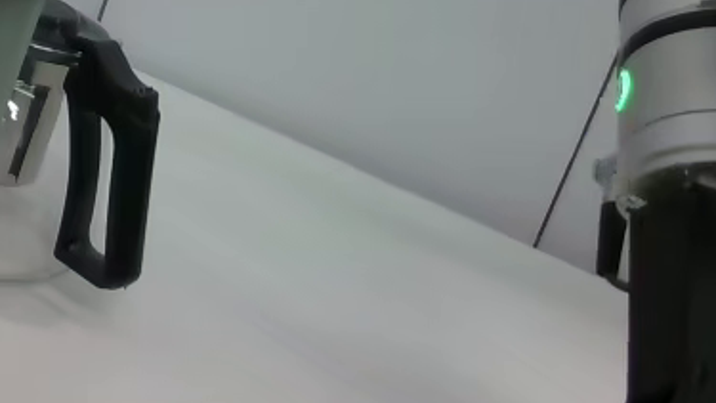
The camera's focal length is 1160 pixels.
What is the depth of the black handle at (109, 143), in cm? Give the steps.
True span ~ 10.8 cm
Opposite edges: (101, 287), (115, 43)
Span in the image = sqrt((115 - 101)**2 + (287 - 43)**2) = 244 px
Depth = focal length * true span / span in the image = 1160 * 10.8 / 244 = 51.3 cm
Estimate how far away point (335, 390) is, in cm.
53.8
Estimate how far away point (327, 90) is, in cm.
91.0
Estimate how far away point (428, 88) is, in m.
0.889
